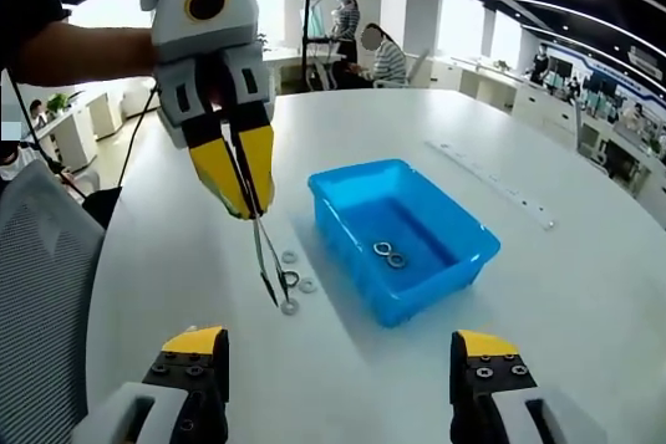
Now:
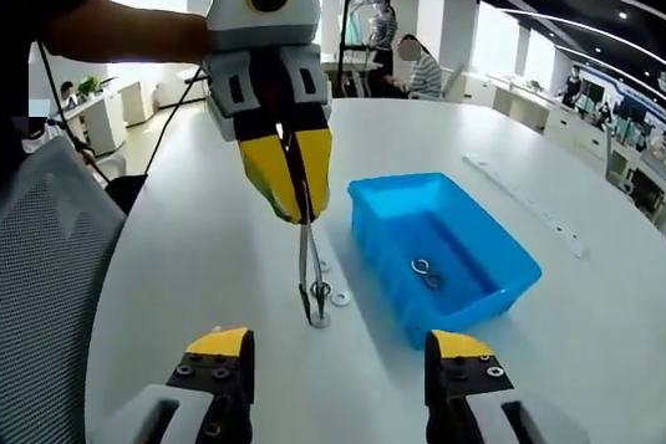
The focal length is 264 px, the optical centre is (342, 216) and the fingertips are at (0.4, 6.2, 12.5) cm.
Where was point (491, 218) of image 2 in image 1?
[448, 198]
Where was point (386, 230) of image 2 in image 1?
[347, 218]
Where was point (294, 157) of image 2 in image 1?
[240, 157]
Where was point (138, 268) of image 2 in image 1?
[121, 279]
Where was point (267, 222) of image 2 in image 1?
[228, 222]
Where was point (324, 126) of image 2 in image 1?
[265, 123]
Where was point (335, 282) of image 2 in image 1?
[302, 271]
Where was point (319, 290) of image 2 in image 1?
[281, 279]
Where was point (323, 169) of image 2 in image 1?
[266, 166]
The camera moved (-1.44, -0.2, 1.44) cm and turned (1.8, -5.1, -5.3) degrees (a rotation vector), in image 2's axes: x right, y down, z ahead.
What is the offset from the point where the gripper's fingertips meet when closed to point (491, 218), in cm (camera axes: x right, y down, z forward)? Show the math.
Same point in image 1: (448, 198)
Lens distortion: too large to triangulate
Estimated depth ~ 22.5 cm
Right of the camera ~ 14.3 cm
Down from the camera ~ 0.2 cm
Offset = (right, down, depth) - fingertips = (14.3, 0.2, 22.5) - (0.4, 6.2, 12.5) = (13.9, -6.0, 10.0) cm
Between the fingers? no
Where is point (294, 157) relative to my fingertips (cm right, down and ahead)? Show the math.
Same point in image 1: (240, 157)
Lens distortion: too large to triangulate
Estimated depth ~ 13.7 cm
Right of the camera ~ -2.6 cm
Down from the camera ~ -3.2 cm
Offset = (right, down, depth) - fingertips = (-2.6, -3.2, 13.7) - (0.4, 6.2, 12.5) = (-3.0, -9.4, 1.2) cm
Between the fingers? no
